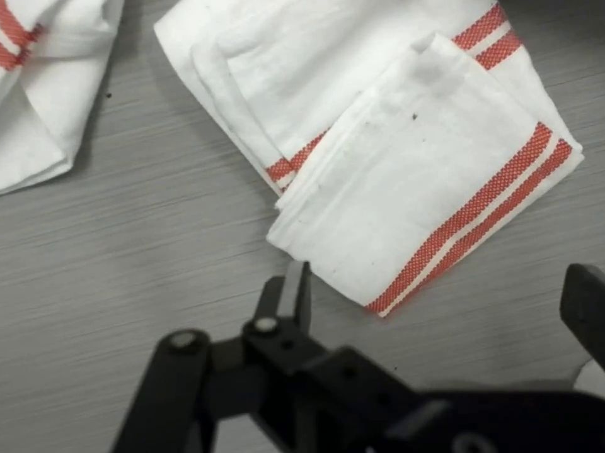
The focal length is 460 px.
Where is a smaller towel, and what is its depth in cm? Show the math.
Pixel: (385, 145)
Edges: (257, 172), (510, 27)
Size in pixels = √((510 - 257)² + (172 - 27)²) = 292 px
Physical size ≈ 15.1 cm
Depth = focal length × physical size / size in pixels = 460 × 15.1 / 292 = 23.8 cm
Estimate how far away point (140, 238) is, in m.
0.273
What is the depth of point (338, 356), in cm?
9.7
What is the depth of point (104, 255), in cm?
27.6
